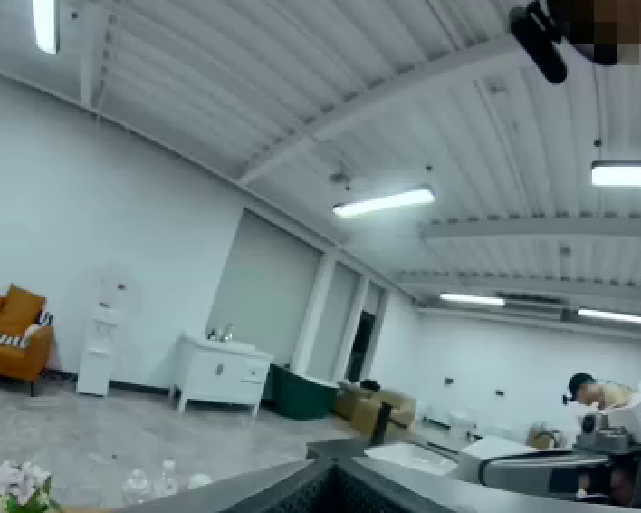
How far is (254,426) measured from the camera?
2640 mm

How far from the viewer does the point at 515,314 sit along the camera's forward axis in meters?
4.303

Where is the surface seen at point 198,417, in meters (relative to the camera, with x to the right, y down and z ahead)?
(-1.325, 1.638, 2.403)

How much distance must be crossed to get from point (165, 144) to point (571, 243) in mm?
4810

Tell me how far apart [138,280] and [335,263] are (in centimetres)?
320.4

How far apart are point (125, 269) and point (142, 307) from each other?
0.498 meters

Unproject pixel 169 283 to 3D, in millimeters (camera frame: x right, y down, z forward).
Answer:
(-1747, 253, 2952)

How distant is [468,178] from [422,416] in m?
4.624

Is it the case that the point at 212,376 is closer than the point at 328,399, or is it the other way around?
the point at 212,376

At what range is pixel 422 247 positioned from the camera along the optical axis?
4.178m

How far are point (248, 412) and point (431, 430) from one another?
339.4 centimetres

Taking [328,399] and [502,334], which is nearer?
[328,399]

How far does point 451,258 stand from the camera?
13.814 feet

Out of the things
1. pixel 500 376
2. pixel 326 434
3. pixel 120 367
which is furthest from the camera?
pixel 500 376

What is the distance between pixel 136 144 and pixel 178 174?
0.592 metres

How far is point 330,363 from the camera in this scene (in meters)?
4.750

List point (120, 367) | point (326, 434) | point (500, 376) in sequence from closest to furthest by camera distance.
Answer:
point (120, 367) → point (326, 434) → point (500, 376)

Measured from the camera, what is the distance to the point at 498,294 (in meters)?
4.497

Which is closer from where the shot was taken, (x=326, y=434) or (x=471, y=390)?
(x=326, y=434)

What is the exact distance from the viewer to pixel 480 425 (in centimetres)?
396.1

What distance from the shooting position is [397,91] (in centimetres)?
170.3

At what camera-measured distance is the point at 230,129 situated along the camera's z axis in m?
2.818

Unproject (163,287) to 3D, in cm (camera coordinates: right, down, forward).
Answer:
(-179.4, 28.7, 290.4)
